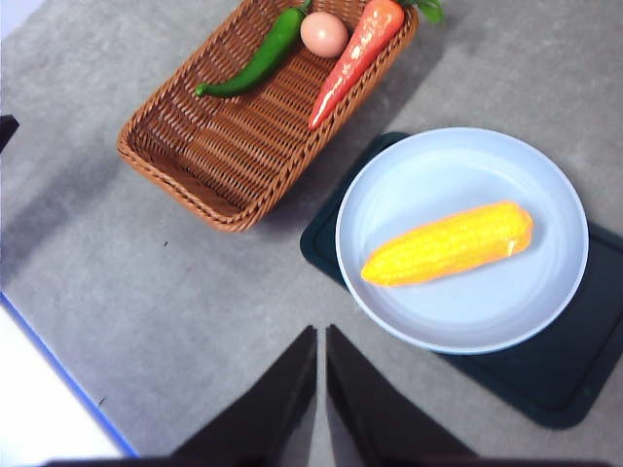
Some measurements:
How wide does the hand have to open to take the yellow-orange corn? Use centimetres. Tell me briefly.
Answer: The true width of the yellow-orange corn is 4.4 cm.
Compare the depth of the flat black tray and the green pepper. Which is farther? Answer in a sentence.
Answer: Of the pair the flat black tray and the green pepper, the one farther out is the green pepper.
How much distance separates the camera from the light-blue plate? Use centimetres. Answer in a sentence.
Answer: In this image, the depth of the light-blue plate is roughly 41.3 cm.
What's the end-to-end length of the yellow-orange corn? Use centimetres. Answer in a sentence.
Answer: The longest side of the yellow-orange corn is approximately 13.8 cm.
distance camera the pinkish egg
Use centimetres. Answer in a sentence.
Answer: The estimated depth of the pinkish egg from the camera is 46.1 cm.
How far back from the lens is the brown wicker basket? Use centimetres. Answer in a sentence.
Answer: From the lens, the brown wicker basket is about 48.0 cm away.
